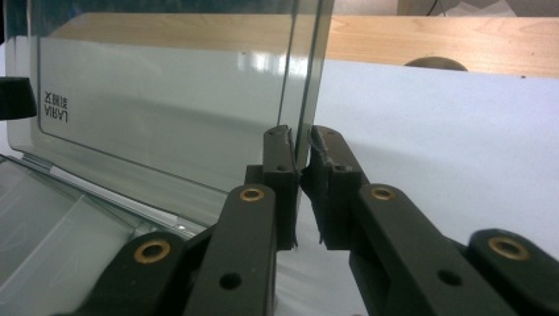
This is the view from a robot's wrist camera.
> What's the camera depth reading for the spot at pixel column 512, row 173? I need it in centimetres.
The camera is 14.0cm from the spot at pixel column 512, row 173.
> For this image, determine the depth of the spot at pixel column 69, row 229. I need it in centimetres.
Around 13.2cm.
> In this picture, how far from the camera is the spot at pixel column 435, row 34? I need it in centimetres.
Maybe 24.7cm.
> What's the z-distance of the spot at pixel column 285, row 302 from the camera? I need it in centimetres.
Roughly 12.8cm from the viewpoint.
